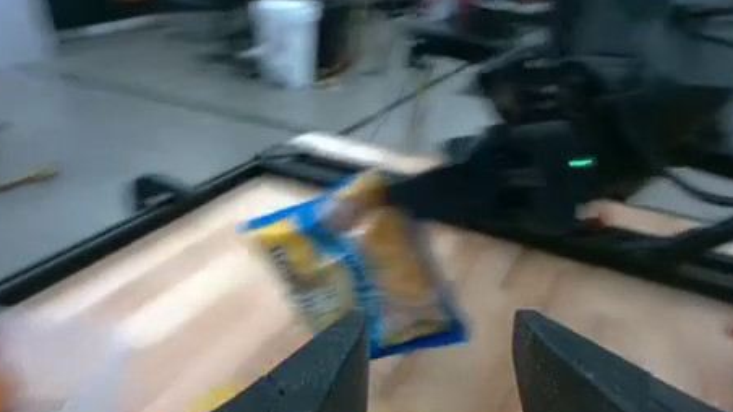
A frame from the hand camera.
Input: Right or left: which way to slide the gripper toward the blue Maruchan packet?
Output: left
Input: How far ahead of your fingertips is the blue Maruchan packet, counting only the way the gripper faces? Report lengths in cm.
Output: roughly 21.9 cm
